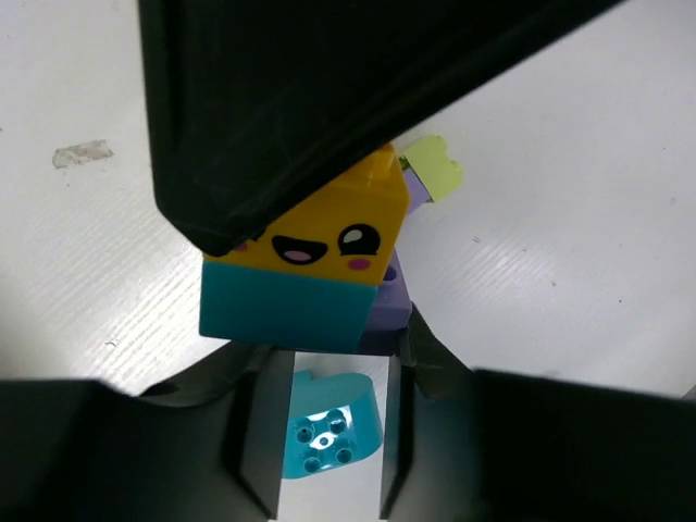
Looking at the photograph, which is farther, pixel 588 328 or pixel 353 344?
pixel 588 328

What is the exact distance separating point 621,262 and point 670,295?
4.7 cm

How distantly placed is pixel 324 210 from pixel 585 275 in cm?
26.7

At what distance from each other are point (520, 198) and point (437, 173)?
0.074 metres

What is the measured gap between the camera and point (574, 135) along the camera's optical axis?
0.267 metres

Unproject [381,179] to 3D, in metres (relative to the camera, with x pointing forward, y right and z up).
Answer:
(0.067, 0.005, 0.013)

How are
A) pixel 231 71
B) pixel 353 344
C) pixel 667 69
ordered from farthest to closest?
1. pixel 667 69
2. pixel 353 344
3. pixel 231 71

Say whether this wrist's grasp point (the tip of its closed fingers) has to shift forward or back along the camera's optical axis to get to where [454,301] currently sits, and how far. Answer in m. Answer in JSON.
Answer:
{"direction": "forward", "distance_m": 0.119}

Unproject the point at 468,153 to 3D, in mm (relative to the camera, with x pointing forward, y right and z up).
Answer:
(258, 73, 67)

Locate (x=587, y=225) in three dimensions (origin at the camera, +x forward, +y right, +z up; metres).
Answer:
(0.276, 0.156, 0.026)

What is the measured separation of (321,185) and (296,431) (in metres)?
0.075

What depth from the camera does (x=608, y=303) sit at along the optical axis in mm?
286

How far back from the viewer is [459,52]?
4.6 centimetres

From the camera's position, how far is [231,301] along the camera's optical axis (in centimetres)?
7.8

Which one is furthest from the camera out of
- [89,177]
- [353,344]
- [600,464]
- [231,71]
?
[89,177]

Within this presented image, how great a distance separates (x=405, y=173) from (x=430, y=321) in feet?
0.317

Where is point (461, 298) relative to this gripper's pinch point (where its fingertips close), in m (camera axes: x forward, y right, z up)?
(0.119, 0.078, -0.004)

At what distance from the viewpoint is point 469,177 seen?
26.0 centimetres

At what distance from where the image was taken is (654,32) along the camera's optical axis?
26.6cm

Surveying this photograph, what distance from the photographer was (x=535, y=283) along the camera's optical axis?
0.275m

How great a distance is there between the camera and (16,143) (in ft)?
0.724

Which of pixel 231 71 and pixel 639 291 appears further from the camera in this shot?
pixel 639 291

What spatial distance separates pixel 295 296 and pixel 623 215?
0.280 m

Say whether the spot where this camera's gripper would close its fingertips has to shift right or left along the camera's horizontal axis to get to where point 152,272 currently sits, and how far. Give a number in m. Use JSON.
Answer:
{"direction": "left", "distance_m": 0.104}

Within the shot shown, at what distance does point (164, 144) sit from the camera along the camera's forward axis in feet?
0.181

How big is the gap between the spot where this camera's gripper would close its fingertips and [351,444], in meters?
0.091

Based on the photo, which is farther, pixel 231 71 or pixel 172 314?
pixel 172 314
